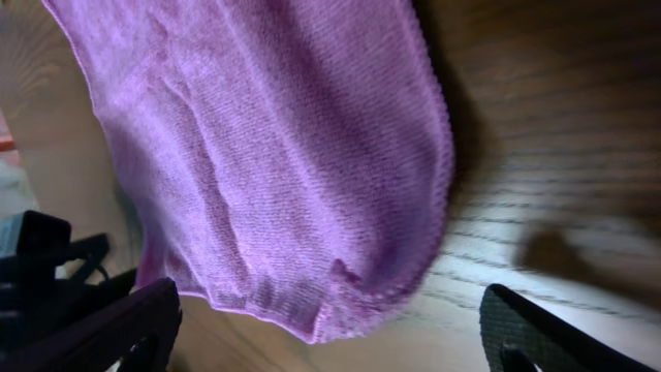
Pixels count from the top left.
To reach the purple cloth @ [266, 99], the hand has to go left.
Measured from the camera, the purple cloth @ [266, 99] is 13.4 centimeters away.
